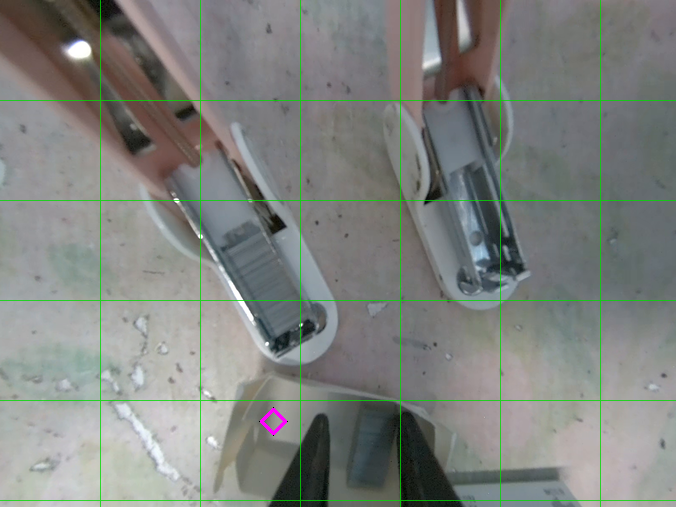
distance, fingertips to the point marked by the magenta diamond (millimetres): 28
